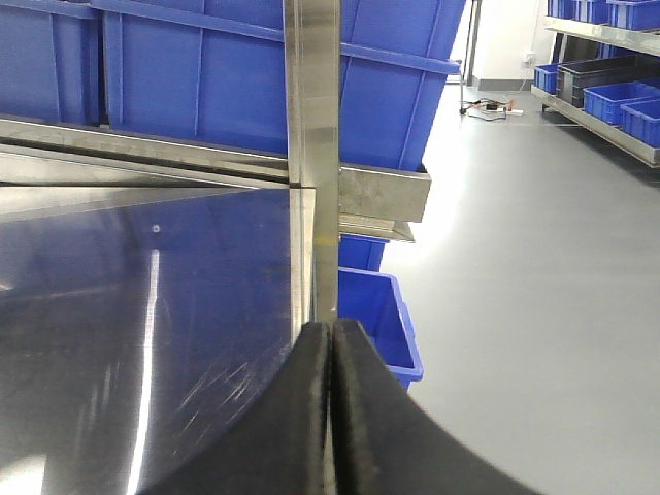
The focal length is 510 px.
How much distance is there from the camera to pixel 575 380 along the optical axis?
1459 mm

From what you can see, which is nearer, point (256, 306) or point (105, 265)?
point (256, 306)

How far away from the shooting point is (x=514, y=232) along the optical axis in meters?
2.309

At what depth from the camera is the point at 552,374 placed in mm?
1476

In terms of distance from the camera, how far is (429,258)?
6.839ft

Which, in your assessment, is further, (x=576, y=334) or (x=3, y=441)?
(x=576, y=334)

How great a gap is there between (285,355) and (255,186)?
0.347 m

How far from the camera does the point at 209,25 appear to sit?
635mm

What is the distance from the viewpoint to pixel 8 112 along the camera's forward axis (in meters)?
0.697

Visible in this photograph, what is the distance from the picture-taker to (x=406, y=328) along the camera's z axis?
1.096 m

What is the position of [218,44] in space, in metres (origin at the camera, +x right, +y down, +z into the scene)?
(-0.143, -0.240, 0.660)

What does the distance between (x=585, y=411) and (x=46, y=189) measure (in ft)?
4.426

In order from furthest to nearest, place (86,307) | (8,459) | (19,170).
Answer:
(19,170) → (86,307) → (8,459)

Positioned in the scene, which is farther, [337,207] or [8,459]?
[337,207]

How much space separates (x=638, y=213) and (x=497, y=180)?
708mm

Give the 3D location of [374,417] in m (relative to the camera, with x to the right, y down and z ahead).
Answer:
(0.007, 0.028, 0.077)

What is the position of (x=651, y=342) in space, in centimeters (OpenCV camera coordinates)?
(100.6, 35.2, 161.0)

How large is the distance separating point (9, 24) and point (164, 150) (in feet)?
0.789

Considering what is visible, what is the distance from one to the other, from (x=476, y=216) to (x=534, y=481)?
1.471 meters

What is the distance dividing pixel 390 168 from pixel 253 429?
0.683 m

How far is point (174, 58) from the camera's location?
66.9 centimetres

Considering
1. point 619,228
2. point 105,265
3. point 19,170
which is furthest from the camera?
point 619,228

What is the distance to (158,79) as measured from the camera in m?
0.683
